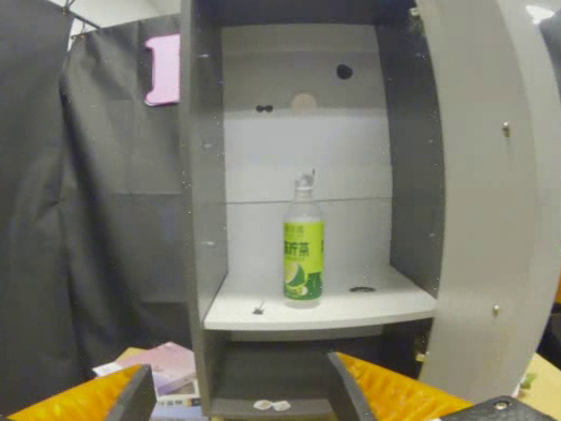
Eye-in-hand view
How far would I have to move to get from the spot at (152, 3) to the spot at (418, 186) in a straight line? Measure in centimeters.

Estimated: 312.1 centimeters.

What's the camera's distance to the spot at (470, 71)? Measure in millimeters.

The spot at (470, 71) sits about 358 millimeters away.

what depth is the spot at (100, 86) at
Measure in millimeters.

I'd estimate 1087 millimeters.

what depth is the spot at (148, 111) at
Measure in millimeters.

The depth is 1111 millimeters.

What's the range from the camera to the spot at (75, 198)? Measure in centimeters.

104.6 centimeters from the camera.

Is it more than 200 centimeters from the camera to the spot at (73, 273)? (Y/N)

N.

